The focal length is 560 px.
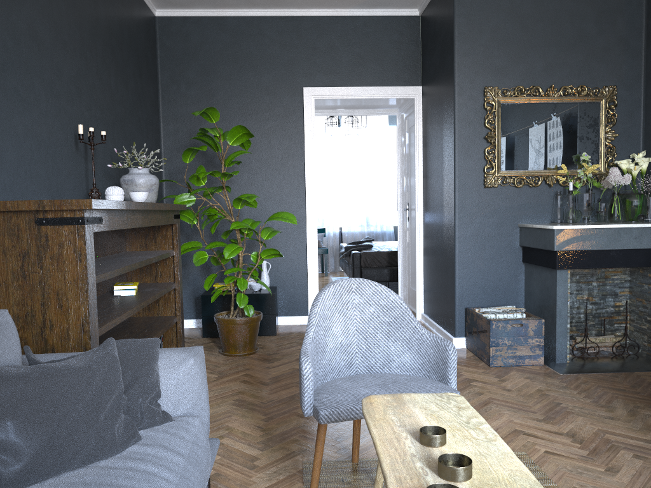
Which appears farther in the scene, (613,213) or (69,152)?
(613,213)

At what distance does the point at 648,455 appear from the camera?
8.16 feet

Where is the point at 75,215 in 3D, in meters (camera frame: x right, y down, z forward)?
(-0.99, -0.15, 2.23)

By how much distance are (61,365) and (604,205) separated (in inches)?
155

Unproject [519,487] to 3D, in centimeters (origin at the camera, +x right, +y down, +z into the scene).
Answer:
(39, 47, 113)

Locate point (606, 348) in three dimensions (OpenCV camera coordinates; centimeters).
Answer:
(208, 71, 417)

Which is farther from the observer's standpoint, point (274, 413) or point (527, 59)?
point (527, 59)

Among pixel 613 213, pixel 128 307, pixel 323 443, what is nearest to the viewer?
pixel 323 443

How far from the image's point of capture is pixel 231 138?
4.25m

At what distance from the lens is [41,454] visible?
141cm

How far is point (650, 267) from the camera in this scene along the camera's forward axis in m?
4.21

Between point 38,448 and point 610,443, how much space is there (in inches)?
94.8

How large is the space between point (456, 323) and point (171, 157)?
304cm

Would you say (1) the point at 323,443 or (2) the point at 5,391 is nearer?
(2) the point at 5,391

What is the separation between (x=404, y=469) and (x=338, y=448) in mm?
1477

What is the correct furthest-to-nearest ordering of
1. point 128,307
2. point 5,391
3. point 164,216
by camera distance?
point 164,216 > point 128,307 > point 5,391

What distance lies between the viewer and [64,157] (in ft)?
10.1

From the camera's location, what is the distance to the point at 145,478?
4.96 feet

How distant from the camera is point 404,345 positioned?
2399 mm

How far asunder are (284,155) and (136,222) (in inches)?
105

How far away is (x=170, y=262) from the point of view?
405 cm

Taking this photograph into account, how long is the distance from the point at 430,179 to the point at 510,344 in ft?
6.03

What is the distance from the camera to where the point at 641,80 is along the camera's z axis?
14.4ft
